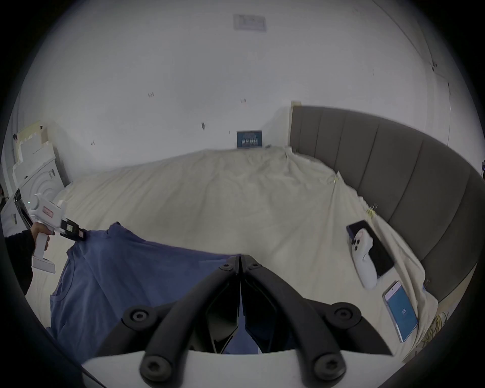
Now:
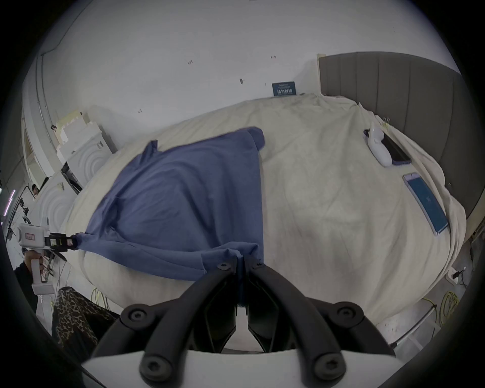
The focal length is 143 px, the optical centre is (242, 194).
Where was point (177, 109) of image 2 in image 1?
[130, 149]
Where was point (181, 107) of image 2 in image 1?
[134, 148]
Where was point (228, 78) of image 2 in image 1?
[189, 120]
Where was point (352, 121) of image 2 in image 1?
[335, 213]
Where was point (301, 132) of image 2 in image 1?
[273, 244]
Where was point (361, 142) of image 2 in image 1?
[345, 255]
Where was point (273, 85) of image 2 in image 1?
[238, 133]
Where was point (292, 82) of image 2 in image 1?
[259, 132]
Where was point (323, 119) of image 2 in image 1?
[299, 209]
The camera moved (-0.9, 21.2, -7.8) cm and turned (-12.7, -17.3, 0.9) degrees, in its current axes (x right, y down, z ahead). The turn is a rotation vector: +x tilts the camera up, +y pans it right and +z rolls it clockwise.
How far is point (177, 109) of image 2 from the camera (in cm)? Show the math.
In image 1: (130, 149)
Lens distortion: too large to triangulate
Depth by eye ~ 101.1 cm
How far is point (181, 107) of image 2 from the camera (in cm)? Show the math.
In image 1: (134, 148)
Lens distortion: too large to triangulate
Depth by eye ~ 100.6 cm
